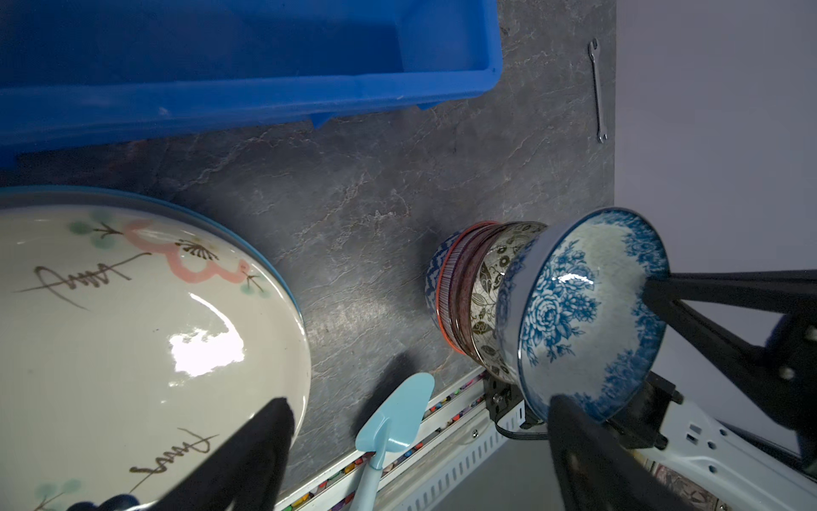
<question>When the leaf-patterned bowl at <580, 334> is dragged toward the photo's centre, which side of it leads, left or right?</question>
<answer>left</answer>
<question>Of the right or left border of the picture, which does the blue plastic bin at <115, 70> sit nearer to?</question>
<answer>left</answer>
